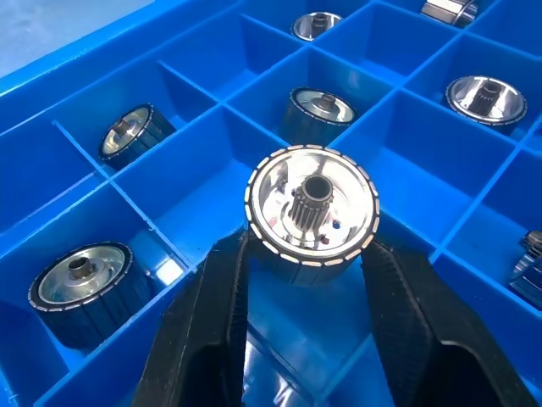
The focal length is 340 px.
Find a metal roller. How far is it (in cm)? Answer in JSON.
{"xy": [313, 203], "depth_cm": 8.8}
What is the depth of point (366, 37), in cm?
18.6
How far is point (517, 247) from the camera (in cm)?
13.4
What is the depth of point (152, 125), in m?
0.14
